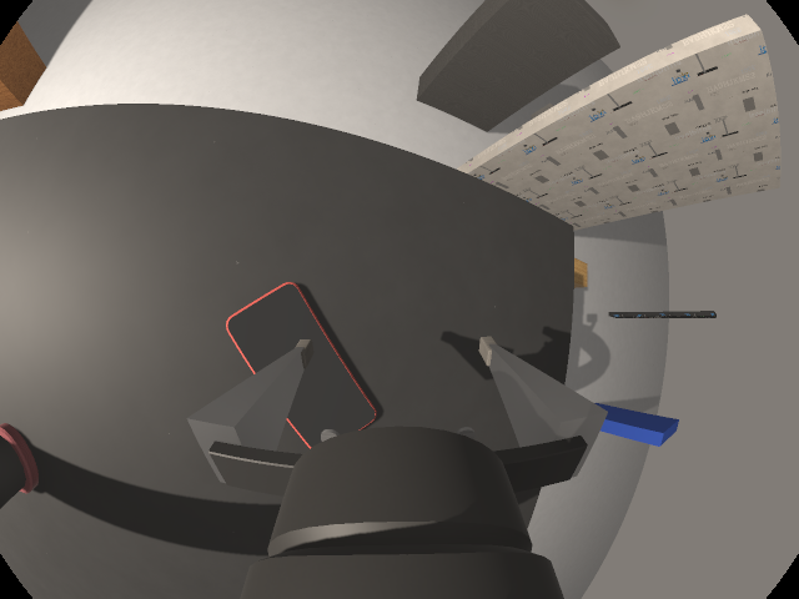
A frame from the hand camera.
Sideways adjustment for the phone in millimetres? left: 66 mm
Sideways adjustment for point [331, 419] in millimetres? left: 62 mm
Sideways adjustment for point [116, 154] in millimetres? left: 294 mm
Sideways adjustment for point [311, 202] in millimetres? left: 82 mm
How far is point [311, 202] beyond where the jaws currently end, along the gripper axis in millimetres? 138 mm
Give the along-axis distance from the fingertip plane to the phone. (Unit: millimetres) 80 mm
